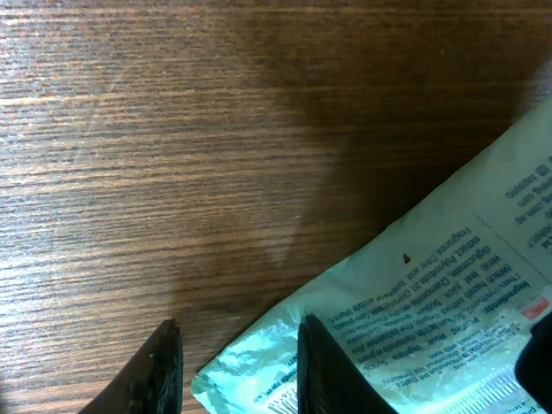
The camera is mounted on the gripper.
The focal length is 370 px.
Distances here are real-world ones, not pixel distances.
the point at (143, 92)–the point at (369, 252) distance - 0.062 metres
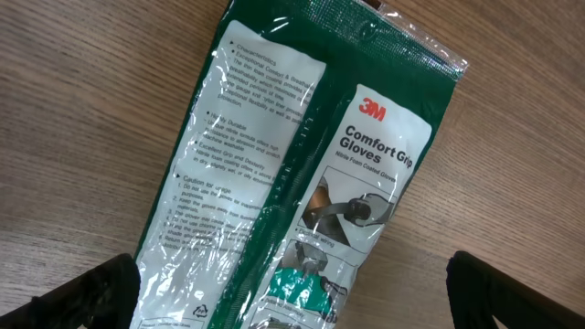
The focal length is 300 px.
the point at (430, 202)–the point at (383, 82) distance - 0.094 metres
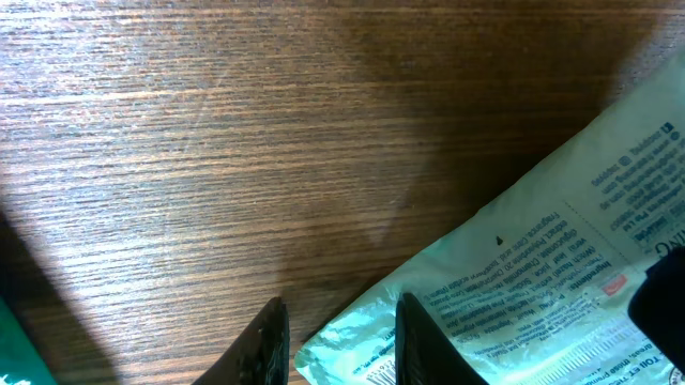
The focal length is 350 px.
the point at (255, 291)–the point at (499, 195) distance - 0.070 metres
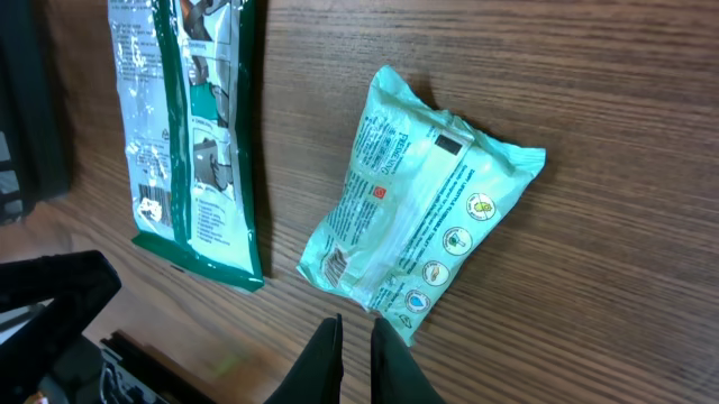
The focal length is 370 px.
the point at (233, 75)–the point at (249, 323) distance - 0.195 metres
